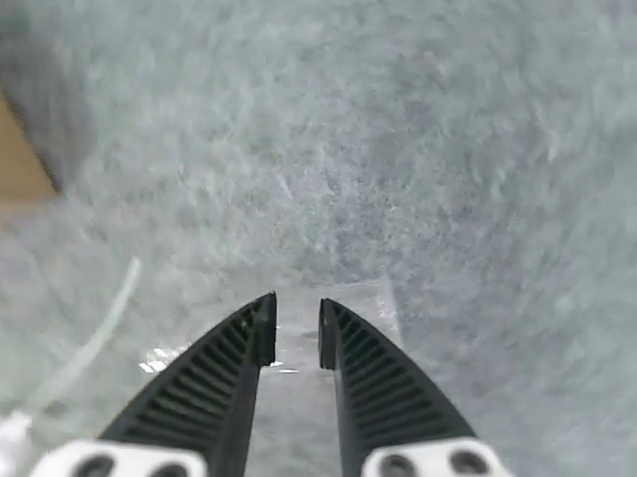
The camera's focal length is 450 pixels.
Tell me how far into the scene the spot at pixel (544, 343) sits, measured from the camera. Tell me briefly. Depth: 23.3 centimetres.
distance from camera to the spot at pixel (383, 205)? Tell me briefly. Approximately 22.9 centimetres.
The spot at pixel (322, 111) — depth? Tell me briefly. It's roughly 22.8 centimetres from the lens.
